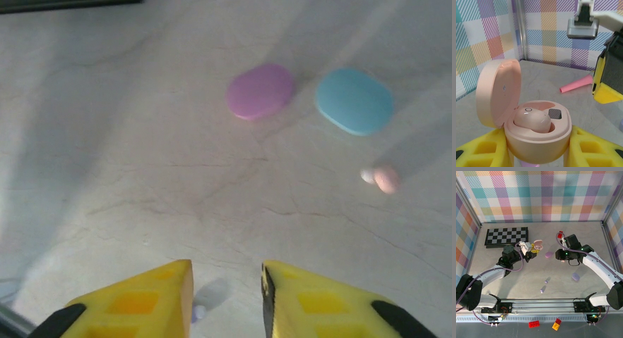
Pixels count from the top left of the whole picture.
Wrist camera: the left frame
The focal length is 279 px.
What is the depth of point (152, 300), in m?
0.069
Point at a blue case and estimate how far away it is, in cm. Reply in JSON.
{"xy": [354, 101], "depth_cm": 21.1}
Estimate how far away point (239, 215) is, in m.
0.268
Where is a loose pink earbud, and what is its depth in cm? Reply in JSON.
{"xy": [383, 179], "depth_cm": 22.3}
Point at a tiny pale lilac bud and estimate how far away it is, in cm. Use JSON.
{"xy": [199, 312], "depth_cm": 27.5}
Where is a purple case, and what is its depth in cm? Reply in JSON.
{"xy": [260, 91], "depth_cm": 23.9}
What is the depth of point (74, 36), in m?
0.364
